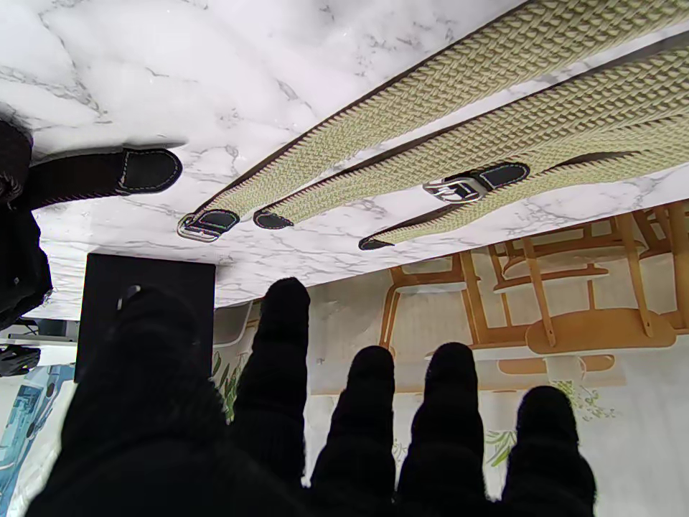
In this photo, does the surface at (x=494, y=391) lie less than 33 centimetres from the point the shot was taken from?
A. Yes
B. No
B
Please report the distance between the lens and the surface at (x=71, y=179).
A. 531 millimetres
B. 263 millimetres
B
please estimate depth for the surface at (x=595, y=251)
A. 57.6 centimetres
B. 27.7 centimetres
A
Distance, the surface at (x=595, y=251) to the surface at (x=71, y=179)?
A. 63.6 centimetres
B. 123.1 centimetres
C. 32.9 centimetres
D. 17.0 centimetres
A
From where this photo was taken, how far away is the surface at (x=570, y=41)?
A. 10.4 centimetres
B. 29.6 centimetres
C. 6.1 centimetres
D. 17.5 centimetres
D
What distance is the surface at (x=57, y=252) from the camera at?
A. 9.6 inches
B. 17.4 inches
B
